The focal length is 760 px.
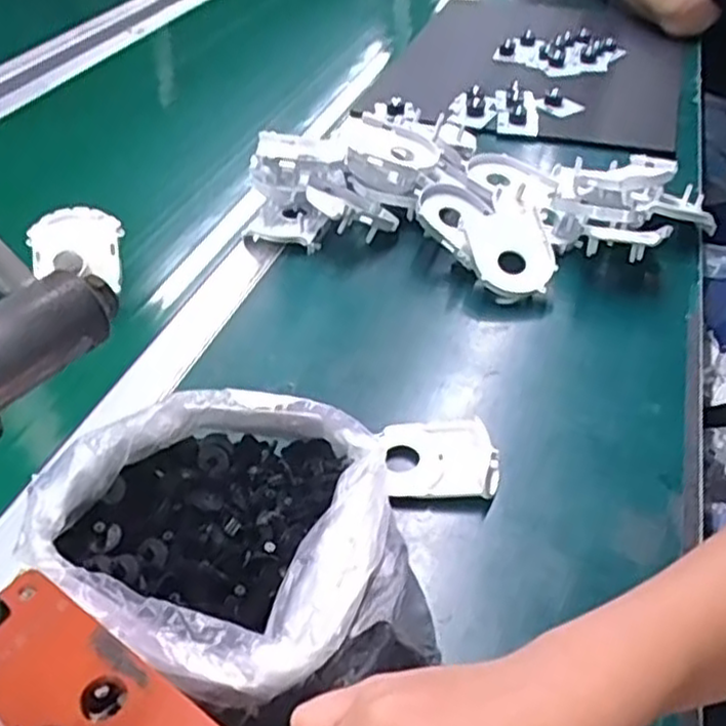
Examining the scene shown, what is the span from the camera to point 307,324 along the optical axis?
58.3cm

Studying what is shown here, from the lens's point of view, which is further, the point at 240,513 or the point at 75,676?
the point at 240,513

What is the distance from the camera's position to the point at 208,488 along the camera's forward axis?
0.44 m

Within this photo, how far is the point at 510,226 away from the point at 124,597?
0.42 meters

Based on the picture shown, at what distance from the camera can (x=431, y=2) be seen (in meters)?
2.13

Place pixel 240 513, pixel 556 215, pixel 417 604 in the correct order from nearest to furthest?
pixel 417 604, pixel 240 513, pixel 556 215

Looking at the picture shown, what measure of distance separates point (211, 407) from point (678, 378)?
0.33m

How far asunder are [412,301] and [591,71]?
501 millimetres

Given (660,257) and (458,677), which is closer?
(458,677)

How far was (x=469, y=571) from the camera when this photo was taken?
0.42 metres

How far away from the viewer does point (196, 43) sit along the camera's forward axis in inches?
62.24

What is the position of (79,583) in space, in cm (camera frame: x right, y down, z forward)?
(-13.0, 10.1, 34.8)

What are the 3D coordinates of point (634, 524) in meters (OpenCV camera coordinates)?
(0.155, 0.092, 0.433)

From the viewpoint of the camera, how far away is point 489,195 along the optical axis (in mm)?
662

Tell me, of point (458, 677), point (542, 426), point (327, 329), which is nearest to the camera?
point (458, 677)

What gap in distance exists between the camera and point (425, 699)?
250 mm

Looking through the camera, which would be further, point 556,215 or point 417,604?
point 556,215

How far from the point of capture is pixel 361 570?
0.37 meters

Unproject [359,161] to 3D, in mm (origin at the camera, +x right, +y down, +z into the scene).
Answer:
(-3, -175, 659)

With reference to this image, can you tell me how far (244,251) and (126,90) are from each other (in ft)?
3.41

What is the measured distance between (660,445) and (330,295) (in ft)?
0.90

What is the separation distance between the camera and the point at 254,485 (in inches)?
17.73

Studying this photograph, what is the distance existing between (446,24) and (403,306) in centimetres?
64.3
